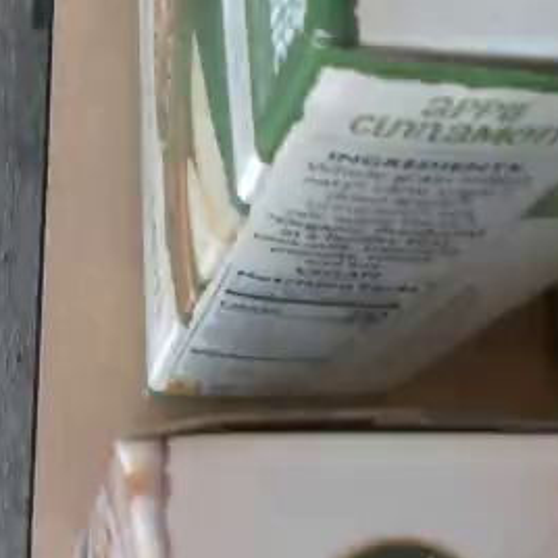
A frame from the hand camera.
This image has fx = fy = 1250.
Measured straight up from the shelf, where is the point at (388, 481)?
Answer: 202 mm
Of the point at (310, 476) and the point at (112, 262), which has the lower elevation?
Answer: the point at (112, 262)
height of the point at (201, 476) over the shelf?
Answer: 203 mm
